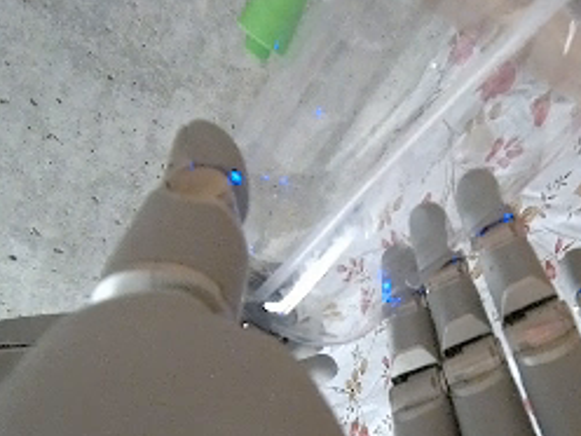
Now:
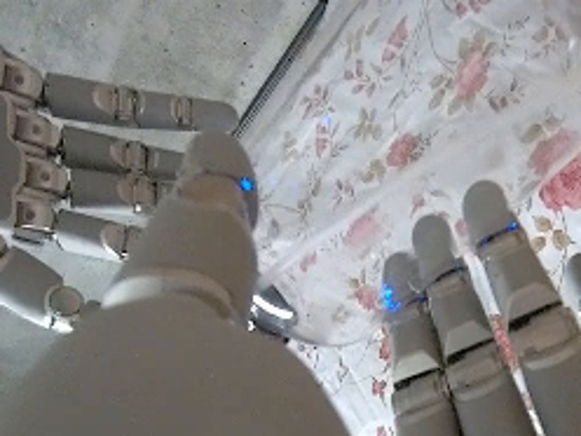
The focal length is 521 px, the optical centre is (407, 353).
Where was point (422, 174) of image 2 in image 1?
hidden
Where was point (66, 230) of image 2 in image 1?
out of view
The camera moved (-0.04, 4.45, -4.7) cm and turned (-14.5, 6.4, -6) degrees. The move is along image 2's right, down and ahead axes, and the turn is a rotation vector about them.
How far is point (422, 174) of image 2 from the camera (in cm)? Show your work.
Match in image 1: hidden, so can't triangulate
Depth: about 69.7 cm
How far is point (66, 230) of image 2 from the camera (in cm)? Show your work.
Match in image 1: out of view, so can't triangulate
Depth: about 26.7 cm
